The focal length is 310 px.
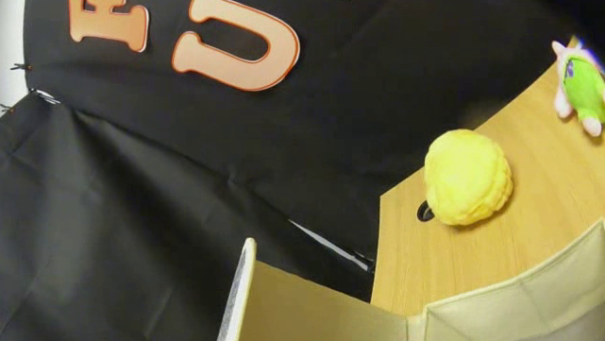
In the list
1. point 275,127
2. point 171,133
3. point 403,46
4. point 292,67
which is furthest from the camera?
point 171,133

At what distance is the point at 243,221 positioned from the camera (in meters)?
0.880

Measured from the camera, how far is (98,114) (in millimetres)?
985

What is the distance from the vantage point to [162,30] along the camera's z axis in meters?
0.708

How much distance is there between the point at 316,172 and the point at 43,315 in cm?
90.3

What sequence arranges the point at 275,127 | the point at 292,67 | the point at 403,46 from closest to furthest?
the point at 403,46 → the point at 292,67 → the point at 275,127

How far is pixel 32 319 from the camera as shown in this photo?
0.481 meters

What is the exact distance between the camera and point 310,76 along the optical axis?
2.363ft

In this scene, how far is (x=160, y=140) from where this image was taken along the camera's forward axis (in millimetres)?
996

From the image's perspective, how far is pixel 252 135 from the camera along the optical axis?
0.891 m

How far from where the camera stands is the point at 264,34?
2.198 feet

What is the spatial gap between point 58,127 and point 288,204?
916 mm

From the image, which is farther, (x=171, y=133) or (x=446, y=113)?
(x=171, y=133)

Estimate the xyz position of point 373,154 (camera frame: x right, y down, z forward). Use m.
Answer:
(0.189, -0.056, 0.817)

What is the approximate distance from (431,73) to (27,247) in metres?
1.180

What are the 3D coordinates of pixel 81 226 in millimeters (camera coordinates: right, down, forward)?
(-627, 155, 712)

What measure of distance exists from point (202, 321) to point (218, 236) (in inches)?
11.05

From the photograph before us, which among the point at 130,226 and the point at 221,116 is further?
the point at 221,116

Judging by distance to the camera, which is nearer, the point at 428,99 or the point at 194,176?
the point at 428,99

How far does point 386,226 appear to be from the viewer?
685 mm

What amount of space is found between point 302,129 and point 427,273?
1.678 ft

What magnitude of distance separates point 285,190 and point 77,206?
65.3cm

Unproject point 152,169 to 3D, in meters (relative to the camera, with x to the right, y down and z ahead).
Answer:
(-0.465, -0.019, 0.901)
